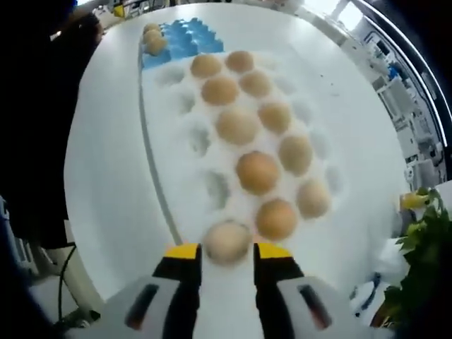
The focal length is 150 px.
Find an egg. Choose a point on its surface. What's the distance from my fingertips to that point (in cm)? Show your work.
Where the fingertips would meet: at (240, 234), depth ~ 12.8 cm
Egg: at (256, 169), depth ~ 13.1 cm
Ahead = object depth - fingertip depth = 13.1 - 12.8 = 0.3 cm
Right of the fingertips ~ 1.4 cm
Down from the fingertips ~ -6.0 cm
Total distance = sqrt(ahead**2 + right**2 + down**2) = sqrt(0.3**2 + 1.4**2 + (-6.0)**2) = 6.2 cm
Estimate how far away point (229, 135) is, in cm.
14.1
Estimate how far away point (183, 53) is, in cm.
18.1
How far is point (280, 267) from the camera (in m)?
0.069
